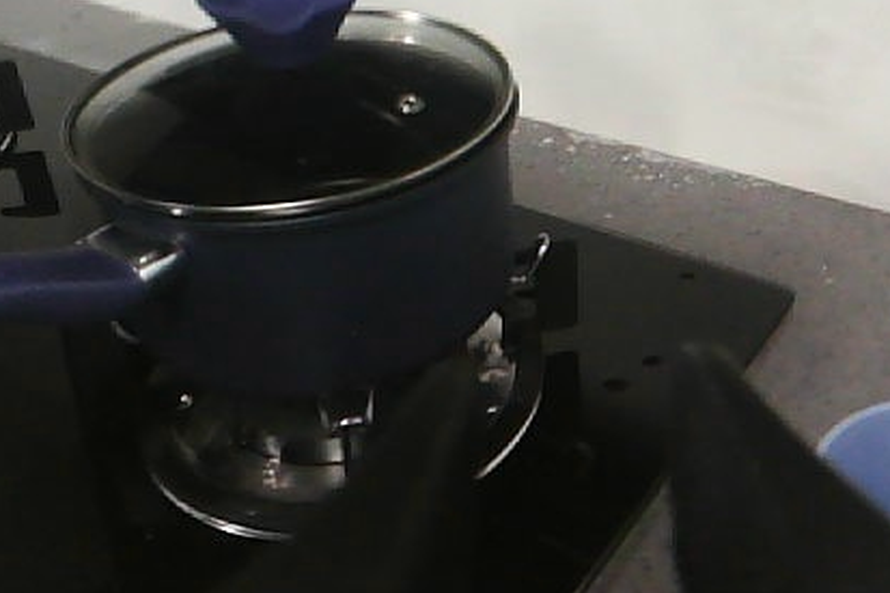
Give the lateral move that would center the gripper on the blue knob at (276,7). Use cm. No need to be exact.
11 centimetres left
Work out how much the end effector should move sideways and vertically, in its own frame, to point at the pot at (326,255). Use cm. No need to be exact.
8 centimetres left / 9 centimetres down
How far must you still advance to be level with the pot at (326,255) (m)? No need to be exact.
0.22 metres
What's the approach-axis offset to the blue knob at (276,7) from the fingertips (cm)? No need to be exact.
29 centimetres
